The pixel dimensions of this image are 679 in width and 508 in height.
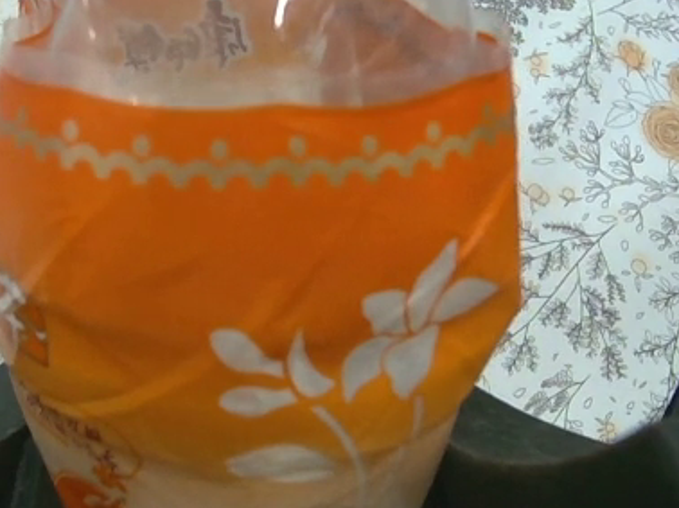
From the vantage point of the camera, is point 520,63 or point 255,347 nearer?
point 255,347

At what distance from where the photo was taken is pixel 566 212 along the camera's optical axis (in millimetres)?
416

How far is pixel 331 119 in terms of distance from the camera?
0.204 ft

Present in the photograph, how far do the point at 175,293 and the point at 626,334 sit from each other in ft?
1.245

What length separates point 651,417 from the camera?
85mm

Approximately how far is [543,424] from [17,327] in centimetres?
6.7

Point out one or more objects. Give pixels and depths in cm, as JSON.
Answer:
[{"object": "orange-liquid bottle", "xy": [246, 261], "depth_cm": 6.2}]

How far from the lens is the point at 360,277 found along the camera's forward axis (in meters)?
0.065

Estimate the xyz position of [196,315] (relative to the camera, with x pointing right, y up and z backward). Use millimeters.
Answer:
(-13, -5, -63)

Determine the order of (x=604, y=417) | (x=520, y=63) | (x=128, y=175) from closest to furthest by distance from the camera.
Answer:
(x=128, y=175), (x=604, y=417), (x=520, y=63)

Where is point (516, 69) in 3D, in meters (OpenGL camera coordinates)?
(0.106, 0.113, -0.440)

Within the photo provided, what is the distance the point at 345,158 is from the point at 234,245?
0.041ft

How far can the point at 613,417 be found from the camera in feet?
0.281

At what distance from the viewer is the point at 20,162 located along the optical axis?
0.206 feet

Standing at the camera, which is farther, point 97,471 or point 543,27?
point 543,27

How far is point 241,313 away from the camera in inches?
2.49

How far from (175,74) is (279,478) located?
0.135 feet

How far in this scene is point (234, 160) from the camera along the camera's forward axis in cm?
6.0
